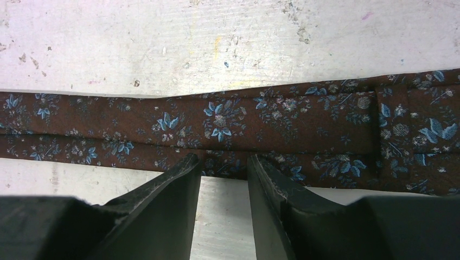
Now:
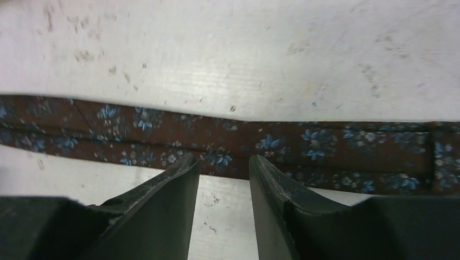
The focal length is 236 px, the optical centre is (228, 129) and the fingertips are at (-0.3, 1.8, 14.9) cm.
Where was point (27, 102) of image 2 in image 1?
out of view
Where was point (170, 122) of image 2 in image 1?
[66, 107]
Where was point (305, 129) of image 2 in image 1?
[208, 102]
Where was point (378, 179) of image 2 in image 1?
[309, 164]
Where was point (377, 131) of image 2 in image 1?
[301, 96]
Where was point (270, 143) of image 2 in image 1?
[168, 123]
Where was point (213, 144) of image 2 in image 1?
[108, 129]
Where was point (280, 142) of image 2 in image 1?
[179, 120]
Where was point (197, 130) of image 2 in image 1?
[92, 114]
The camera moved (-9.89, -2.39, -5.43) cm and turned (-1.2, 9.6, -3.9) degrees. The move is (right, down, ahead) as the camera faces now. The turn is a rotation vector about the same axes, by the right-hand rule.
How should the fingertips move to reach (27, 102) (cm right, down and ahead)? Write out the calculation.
Same point in image 1: out of view, so can't triangulate
Depth by eye ≈ 22.6 cm
Right of the camera ≈ -19.5 cm
Down from the camera ≈ -2.6 cm
Offset = (right, down, depth) - fingertips = (-19.5, -2.6, 22.6) - (-0.3, 1.8, 14.9) = (-19.2, -4.4, 7.7) cm
Between the fingers? no
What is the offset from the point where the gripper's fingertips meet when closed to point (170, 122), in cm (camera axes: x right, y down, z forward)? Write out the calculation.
Same point in image 1: (66, 107)
Lens distortion: small
Corrected for the turn = (66, 107) rotated by (1.2, -9.6, 3.9) degrees = (1, 84)
Parallax in x = 1 - 170 = -169 px
Pixels from centre = 1 - 228 = -227 px
Depth = (focal length · move right - pixels from centre · move ahead) / parallax = (236 · (-9.89) - (-227) · (-5.43)) / (-169) = (-2334.04 - 1232.61) / (-169) = -3566.65 / (-169) = 21.1 cm
Right of the camera = (x - centre x) · depth / focal length = (170 - 228) · 21.1 / 236 = -5.2 cm
Down from the camera = (y - centre y) · depth / focal length = (122 - 129) · 21.1 / 236 = -0.6 cm
Offset = (right, down, depth) - fingertips = (-5.2, -0.6, 21.1) - (-0.3, 1.8, 14.9) = (-4.9, -2.4, 6.2) cm
Between the fingers? no
